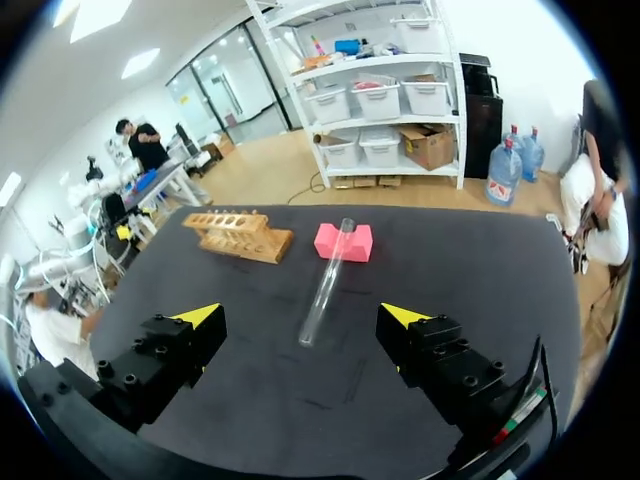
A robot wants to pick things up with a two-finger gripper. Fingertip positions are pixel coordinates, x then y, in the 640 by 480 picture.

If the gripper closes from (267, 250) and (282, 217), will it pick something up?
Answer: No

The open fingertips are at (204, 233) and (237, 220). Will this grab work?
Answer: No

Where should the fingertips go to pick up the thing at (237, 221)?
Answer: [[205, 241], [234, 213]]

